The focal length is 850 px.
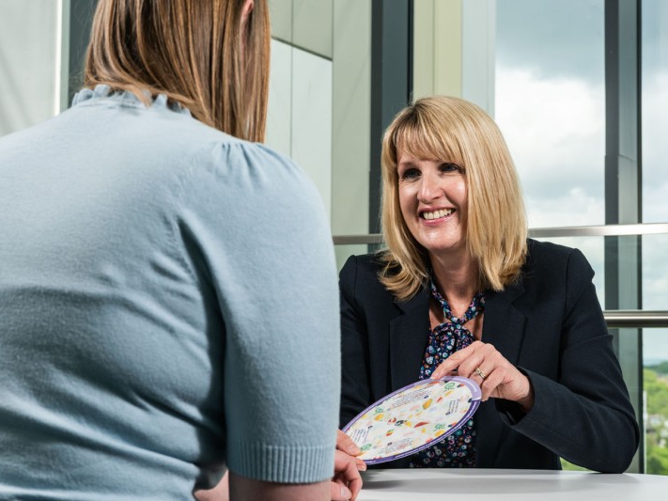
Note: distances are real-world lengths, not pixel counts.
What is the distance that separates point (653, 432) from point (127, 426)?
3.00 meters

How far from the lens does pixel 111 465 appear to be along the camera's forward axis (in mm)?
667

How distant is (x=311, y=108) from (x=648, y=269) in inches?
74.0

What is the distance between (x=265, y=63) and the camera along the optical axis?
0.88 metres

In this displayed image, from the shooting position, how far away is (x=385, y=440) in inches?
55.5

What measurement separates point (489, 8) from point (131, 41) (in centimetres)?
401

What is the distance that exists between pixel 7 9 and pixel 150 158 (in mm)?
2971

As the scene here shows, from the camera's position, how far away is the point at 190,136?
72 cm

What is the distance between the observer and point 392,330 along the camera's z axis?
6.59ft

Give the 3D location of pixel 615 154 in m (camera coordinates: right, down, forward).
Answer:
(1.36, -0.46, 4.10)

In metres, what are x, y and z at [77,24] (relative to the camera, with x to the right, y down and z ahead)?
(-1.09, -0.96, 3.59)

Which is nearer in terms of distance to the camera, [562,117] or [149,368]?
[149,368]

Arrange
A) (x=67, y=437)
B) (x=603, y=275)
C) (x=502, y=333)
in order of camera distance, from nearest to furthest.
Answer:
(x=67, y=437)
(x=502, y=333)
(x=603, y=275)

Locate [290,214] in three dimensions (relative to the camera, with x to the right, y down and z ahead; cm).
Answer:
(-4, -3, 71)

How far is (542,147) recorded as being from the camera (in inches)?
168

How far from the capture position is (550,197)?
13.8ft

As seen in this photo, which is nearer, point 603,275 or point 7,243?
point 7,243

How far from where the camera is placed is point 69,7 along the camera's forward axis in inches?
142

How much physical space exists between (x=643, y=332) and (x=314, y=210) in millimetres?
2796

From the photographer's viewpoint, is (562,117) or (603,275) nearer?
(603,275)

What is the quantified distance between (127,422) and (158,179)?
20 cm

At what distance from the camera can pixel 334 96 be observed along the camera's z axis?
177 inches

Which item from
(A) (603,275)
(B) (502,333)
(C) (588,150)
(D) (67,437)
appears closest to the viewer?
(D) (67,437)
